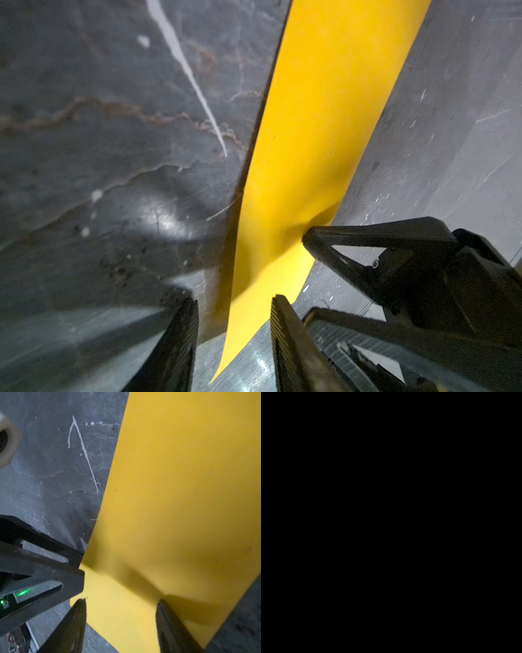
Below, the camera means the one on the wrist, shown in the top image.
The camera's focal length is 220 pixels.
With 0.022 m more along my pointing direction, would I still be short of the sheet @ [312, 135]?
Yes.
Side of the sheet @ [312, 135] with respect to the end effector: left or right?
Right.
